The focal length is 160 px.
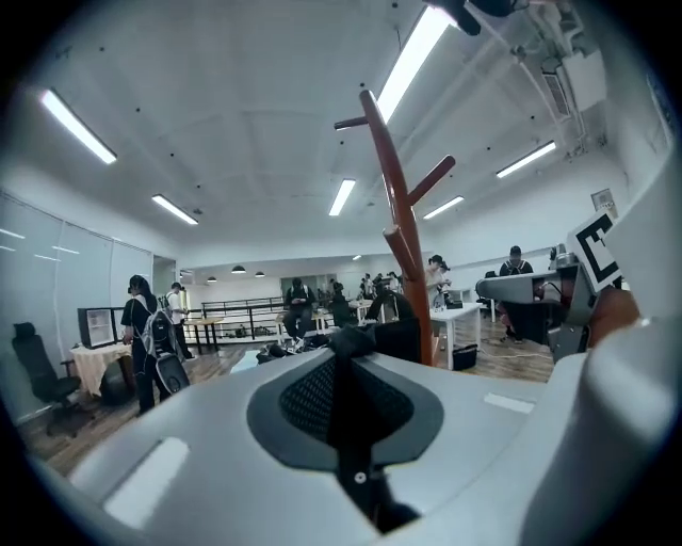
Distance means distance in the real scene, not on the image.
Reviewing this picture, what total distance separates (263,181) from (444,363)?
15.003 feet

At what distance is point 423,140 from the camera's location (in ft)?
6.61

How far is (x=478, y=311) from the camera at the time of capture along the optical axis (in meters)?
1.94

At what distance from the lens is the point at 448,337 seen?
5.565 feet

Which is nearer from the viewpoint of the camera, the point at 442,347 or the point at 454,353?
the point at 454,353

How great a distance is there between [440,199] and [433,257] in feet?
8.43

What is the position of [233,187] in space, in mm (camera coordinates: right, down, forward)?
(-2275, -1776, 2833)

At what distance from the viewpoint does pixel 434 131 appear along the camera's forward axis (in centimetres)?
180.9

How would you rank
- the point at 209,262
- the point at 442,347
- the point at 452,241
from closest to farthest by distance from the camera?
the point at 442,347 < the point at 209,262 < the point at 452,241

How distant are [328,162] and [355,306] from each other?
329.1 centimetres

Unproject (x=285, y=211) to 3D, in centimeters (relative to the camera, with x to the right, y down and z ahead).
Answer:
(-144.7, -153.2, 393.6)

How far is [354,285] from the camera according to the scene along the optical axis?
583.7cm

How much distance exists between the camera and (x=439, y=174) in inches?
7.10

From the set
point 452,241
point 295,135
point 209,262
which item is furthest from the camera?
point 452,241

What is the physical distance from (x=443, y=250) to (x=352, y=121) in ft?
17.84

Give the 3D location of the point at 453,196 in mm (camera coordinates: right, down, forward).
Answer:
(3073, -1997, 3606)

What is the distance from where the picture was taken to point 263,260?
3.77m

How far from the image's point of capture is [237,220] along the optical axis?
142.02 inches

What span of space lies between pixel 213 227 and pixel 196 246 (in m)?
0.67

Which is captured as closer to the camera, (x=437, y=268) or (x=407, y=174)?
(x=437, y=268)

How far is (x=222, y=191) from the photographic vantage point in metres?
2.85

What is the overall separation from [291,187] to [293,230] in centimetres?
112.3

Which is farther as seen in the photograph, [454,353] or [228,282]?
[228,282]
